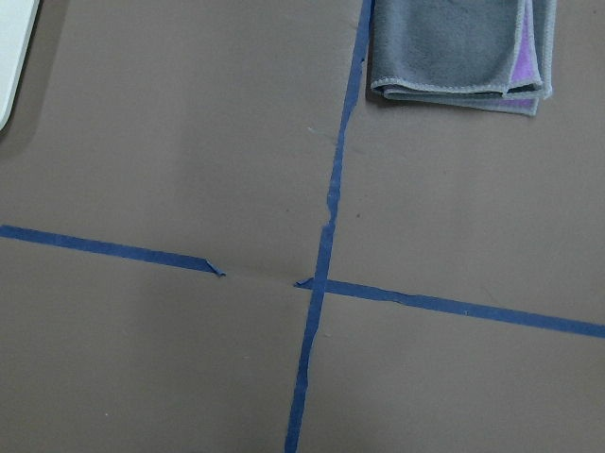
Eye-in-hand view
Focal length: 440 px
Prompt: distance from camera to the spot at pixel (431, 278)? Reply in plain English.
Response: Approximately 334 mm.

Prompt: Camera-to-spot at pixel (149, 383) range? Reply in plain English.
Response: Looks like 338 mm.

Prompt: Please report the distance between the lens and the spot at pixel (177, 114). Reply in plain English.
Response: Looks like 348 mm.

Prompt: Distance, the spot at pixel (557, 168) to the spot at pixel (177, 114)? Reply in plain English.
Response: Approximately 299 mm.

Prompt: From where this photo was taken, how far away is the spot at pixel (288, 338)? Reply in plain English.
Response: 336 mm from the camera.

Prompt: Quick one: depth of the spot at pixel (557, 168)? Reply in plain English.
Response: The camera is 335 mm from the spot at pixel (557, 168).

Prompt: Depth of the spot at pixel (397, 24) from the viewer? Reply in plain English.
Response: 329 mm, roughly.

